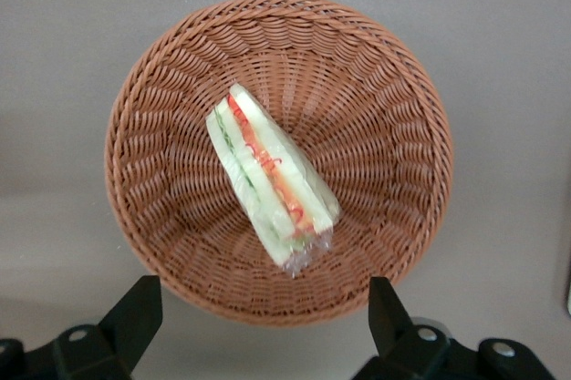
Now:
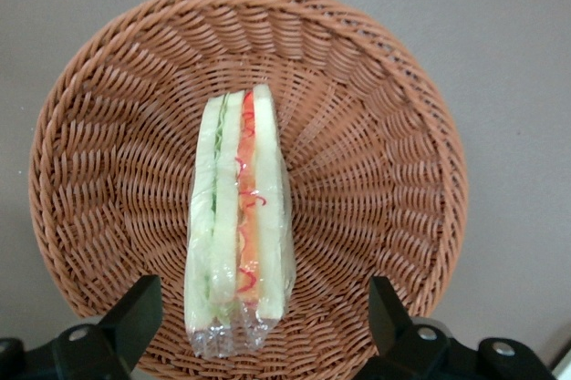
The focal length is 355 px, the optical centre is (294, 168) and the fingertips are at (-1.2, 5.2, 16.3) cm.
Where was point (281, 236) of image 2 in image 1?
[304, 175]
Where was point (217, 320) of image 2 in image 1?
[293, 248]
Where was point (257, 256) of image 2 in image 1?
[294, 195]
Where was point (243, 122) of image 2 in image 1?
[236, 119]
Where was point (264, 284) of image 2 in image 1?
[309, 210]
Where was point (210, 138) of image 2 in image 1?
[222, 143]
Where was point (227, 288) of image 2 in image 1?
[286, 224]
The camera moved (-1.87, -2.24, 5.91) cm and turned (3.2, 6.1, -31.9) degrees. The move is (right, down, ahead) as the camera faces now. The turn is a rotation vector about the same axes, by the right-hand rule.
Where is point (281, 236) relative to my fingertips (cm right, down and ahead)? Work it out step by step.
In image 1: (304, 175)
Lens distortion: small
Corrected for the turn = (304, 175) rotated by (-3.2, -6.1, 31.9) degrees = (257, 188)
Shift in y = 188 - 236 = -48 px
Pixels from centre = 188 - 168 = 20 px
Depth = (focal length * move down - pixels from centre * move ahead) / shift = (355 * (-2.24) - 20 * 5.91) / (-48) = (-795.2 - 118.2) / (-48) = -913.4 / (-48) = 19.0 cm
Right of the camera = (x - centre x) * depth / focal length = (281 - 294) * 19.0 / 355 = -0.7 cm
Down from the camera = (y - centre y) * depth / focal length = (236 - 168) * 19.0 / 355 = 3.6 cm
Offset = (right, down, depth) - fingertips = (-0.7, 3.6, 19.0) - (-1.2, 5.2, 16.3) = (0.5, -1.6, 2.7) cm
Would the fingertips close on that exact spot? no
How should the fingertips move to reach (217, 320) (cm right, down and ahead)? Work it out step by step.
In image 1: (293, 248)
Lens distortion: small
Corrected for the turn = (293, 248) rotated by (-3.2, -6.1, 31.9) degrees = (208, 246)
Shift in y = 246 - 320 = -74 px
Pixels from centre = 246 - 168 = 78 px
Depth = (focal length * move down - pixels from centre * move ahead) / shift = (355 * (-2.24) - 78 * 5.91) / (-74) = (-795.2 - 460.98) / (-74) = -1256.18 / (-74) = 17.0 cm
Right of the camera = (x - centre x) * depth / focal length = (217 - 294) * 17.0 / 355 = -3.7 cm
Down from the camera = (y - centre y) * depth / focal length = (320 - 168) * 17.0 / 355 = 7.3 cm
Offset = (right, down, depth) - fingertips = (-3.7, 7.3, 17.0) - (-1.2, 5.2, 16.3) = (-2.5, 2.1, 0.7) cm
Would the fingertips close on that exact spot? no
